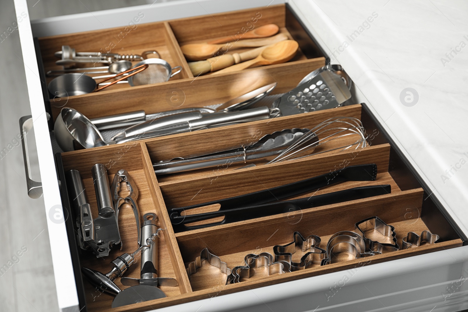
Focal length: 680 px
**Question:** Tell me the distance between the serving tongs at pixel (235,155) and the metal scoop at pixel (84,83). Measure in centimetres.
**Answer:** 28.9 centimeters.

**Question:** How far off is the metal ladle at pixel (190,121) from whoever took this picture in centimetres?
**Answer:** 94.5 centimeters.

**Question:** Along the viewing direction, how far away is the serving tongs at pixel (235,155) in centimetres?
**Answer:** 90.6 centimeters.

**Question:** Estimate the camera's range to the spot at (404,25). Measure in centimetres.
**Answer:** 89.6 centimeters.

